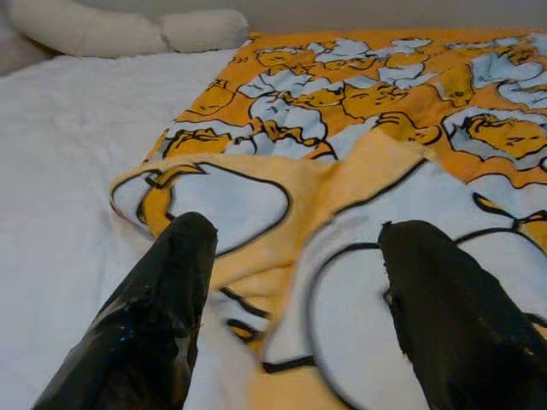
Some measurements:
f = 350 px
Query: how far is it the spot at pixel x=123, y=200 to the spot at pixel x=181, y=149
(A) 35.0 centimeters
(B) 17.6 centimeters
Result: B
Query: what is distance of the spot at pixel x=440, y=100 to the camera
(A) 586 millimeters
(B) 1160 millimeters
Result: A
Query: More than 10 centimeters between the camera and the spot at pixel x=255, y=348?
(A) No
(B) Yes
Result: B
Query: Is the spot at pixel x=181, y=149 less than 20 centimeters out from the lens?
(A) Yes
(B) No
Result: B
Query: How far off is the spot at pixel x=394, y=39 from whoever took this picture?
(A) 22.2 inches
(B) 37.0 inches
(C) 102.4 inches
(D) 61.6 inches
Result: B
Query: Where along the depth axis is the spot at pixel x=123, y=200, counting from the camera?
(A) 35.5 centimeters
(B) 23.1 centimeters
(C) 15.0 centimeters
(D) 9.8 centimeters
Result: A
